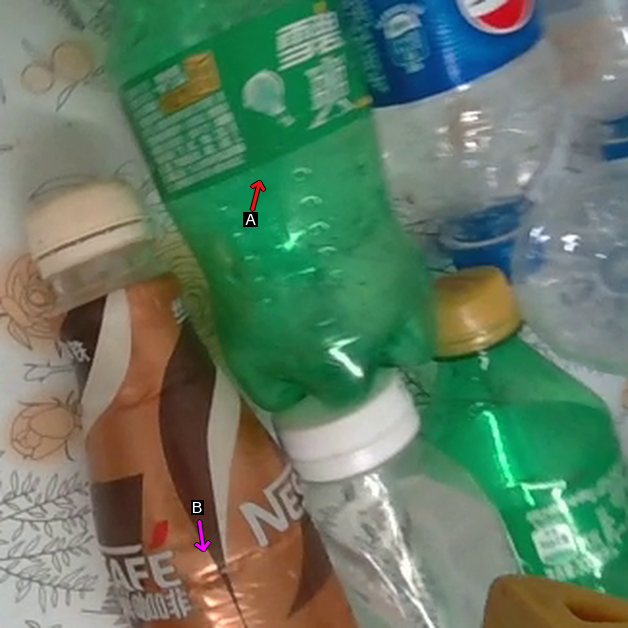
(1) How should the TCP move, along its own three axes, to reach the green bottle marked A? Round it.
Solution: right 1 centimeter, up 3 centimeters and forward 11 centimeters
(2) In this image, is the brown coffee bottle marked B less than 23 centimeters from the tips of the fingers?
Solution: yes
